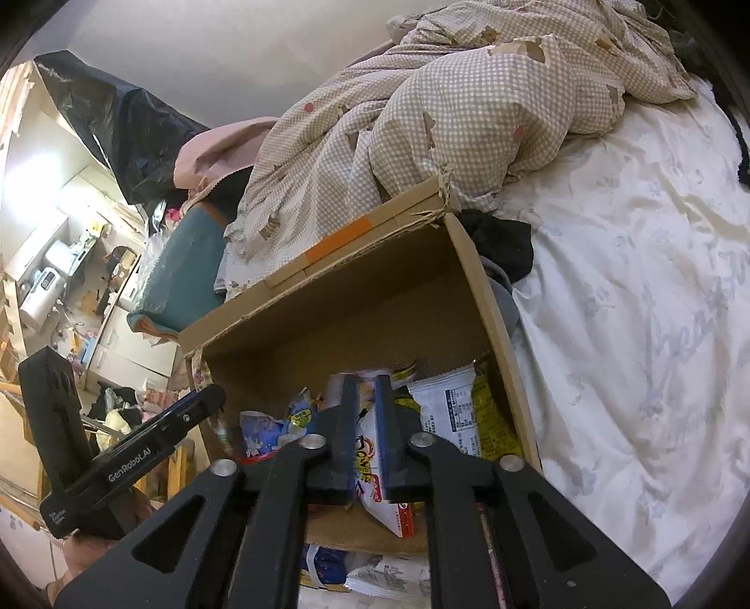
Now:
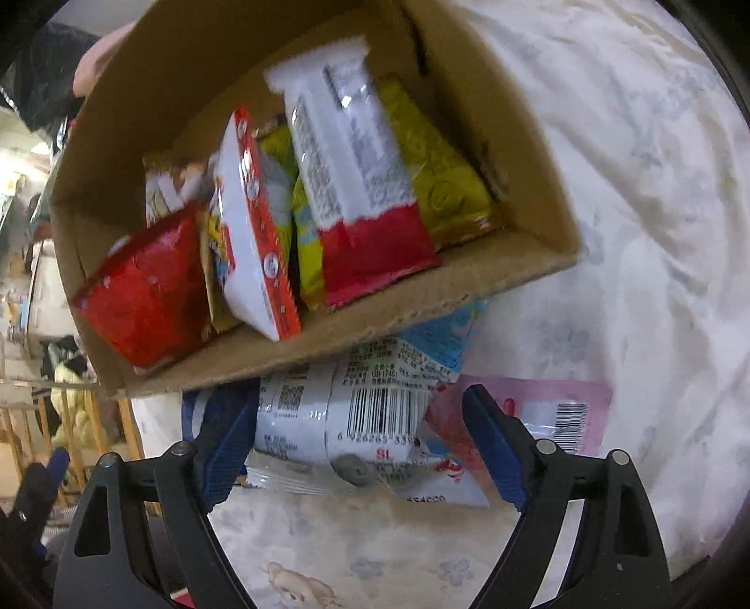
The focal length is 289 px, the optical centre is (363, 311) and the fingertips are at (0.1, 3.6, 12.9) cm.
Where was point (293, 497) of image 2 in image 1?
[366, 600]
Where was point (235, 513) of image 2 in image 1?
[312, 604]
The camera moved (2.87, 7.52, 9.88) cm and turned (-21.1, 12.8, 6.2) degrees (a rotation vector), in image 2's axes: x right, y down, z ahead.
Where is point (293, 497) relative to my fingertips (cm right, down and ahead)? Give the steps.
In image 1: (366, 600)
Lens distortion: too large to triangulate
Depth by eye ≈ 16.4 cm
Right of the camera ≈ -4.8 cm
Down from the camera ≈ 12.8 cm
Offset = (right, down, depth) - fingertips = (-4.8, 12.8, 16.4) - (0.1, 3.6, 12.9) = (-4.9, 9.2, 3.5) cm
Between the fingers? no
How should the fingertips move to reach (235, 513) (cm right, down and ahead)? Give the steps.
In image 1: (312, 604)
Lens distortion: too large to triangulate
Depth by eye ≈ 18.7 cm
Right of the camera ≈ -11.1 cm
Down from the camera ≈ 17.6 cm
Offset = (right, down, depth) - fingertips = (-11.1, 17.6, 18.7) - (0.1, 3.6, 12.9) = (-11.2, 14.0, 5.8) cm
Between the fingers? no
